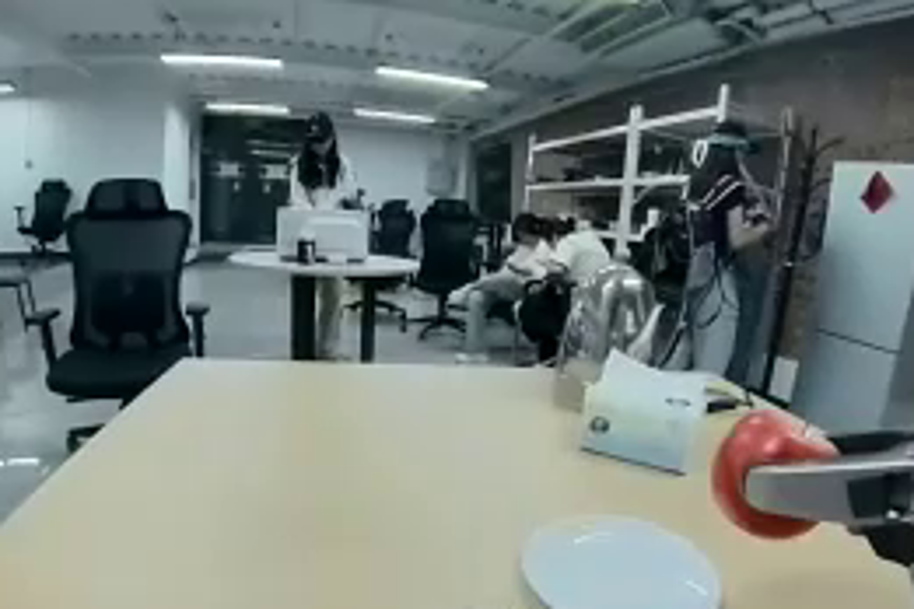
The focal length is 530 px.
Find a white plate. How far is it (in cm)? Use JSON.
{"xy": [618, 582], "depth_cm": 37.0}
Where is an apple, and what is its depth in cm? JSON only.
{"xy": [737, 463], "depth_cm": 29.9}
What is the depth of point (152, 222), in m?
1.844
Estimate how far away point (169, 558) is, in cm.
34.2
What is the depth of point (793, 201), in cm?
301.8
